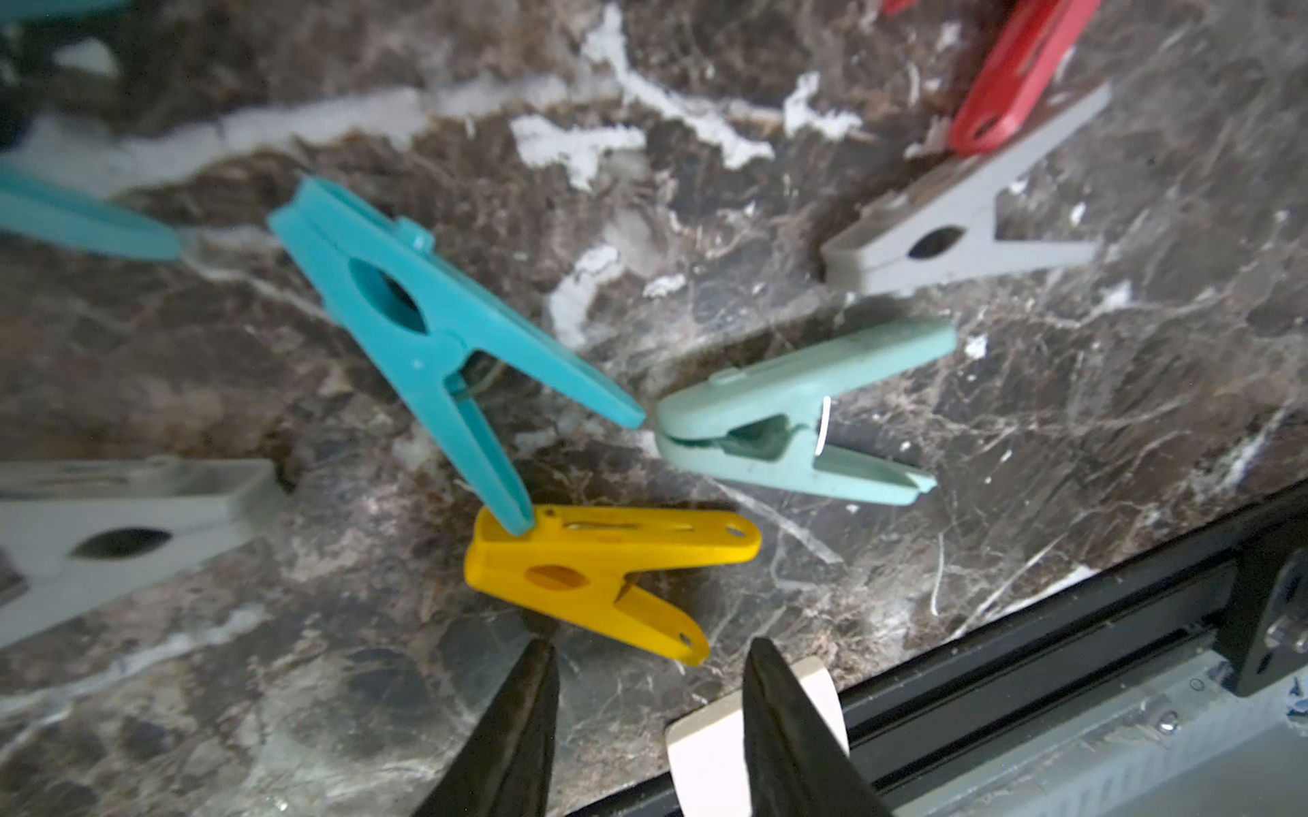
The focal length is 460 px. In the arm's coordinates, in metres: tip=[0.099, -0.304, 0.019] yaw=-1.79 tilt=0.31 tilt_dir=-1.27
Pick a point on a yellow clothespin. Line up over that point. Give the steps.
Yellow clothespin: pixel (586, 566)
Spot straight below the gripper: (647, 667)
Error right in the image ≈ -0.012 m
Error up in the image ≈ 0.026 m
Image right, in the arm's axes = (cos(yaw), sin(yaw)) = (cos(-1.79), sin(-1.79)) = (-0.217, -0.976)
Image up, in the arm's axes = (-sin(yaw), cos(yaw)) = (0.976, -0.217)
Move = error right × image right + error up × image up = -0.012 × (-0.217, -0.976) + 0.026 × (0.976, -0.217) = (0.028, 0.006) m
Target = tip + move = (0.099, -0.304) + (0.028, 0.006) = (0.127, -0.298) m
Distance to move = √(0.028² + 0.006²) = 0.029 m
Lined up already (within 0.02 m)? 0.029 ≥ 0.02, so no
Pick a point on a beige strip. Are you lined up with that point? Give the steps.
Beige strip: pixel (712, 758)
Spot straight below the gripper: (647, 667)
Error right in the image ≈ 0.020 m
Error up in the image ≈ -0.043 m
Image right, in the arm's axes = (cos(yaw), sin(yaw)) = (cos(-1.79), sin(-1.79)) = (-0.217, -0.976)
Image up, in the arm's axes = (-sin(yaw), cos(yaw)) = (0.976, -0.217)
Move = error right × image right + error up × image up = 0.020 × (-0.217, -0.976) + (-0.043) × (0.976, -0.217) = (-0.046, -0.010) m
Target = tip + move = (0.099, -0.304) + (-0.046, -0.010) = (0.053, -0.314) m
Distance to move = √((-0.046)² + (-0.010)²) = 0.047 m
Lined up (within 0.02 m)? 0.047 ≥ 0.02, so no
